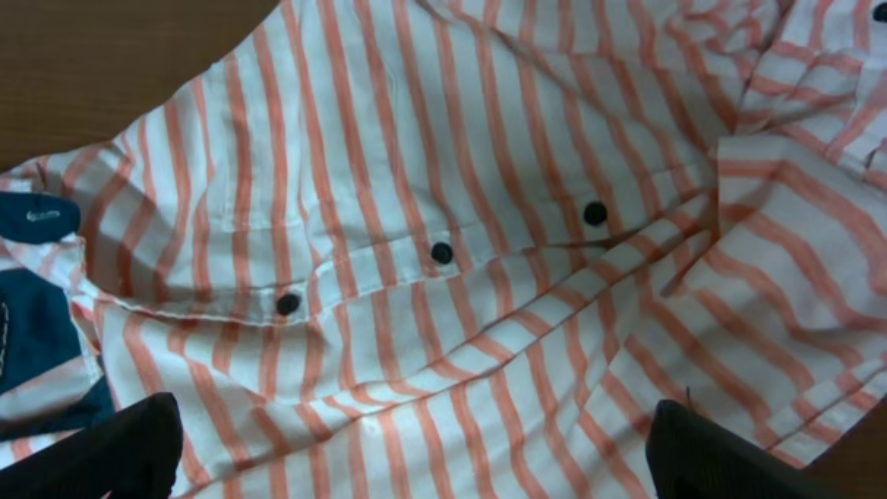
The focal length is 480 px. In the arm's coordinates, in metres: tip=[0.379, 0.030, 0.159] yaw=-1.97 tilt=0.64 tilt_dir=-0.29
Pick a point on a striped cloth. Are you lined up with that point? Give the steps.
Striped cloth: pixel (448, 174)
Spot straight below the gripper: (440, 390)
Offset right in the image ≈ 0.005 m
Offset up in the image ≈ 0.122 m
Image right, in the arm's axes = (cos(yaw), sin(yaw)) = (cos(-1.97), sin(-1.97)) = (-0.389, -0.921)
Image up, in the arm's axes = (-sin(yaw), cos(yaw)) = (0.921, -0.389)
Move = offset right × image right + offset up × image up = 0.005 × (-0.389, -0.921) + 0.122 × (0.921, -0.389) = (0.110, -0.052) m
Goal = tip + move = (0.379, 0.030) + (0.110, -0.052) = (0.489, -0.022) m
Distance to move = √(0.110² + (-0.052)²) = 0.122 m
Lined up (within 0.02 m)? 0.122 ≥ 0.02, so no
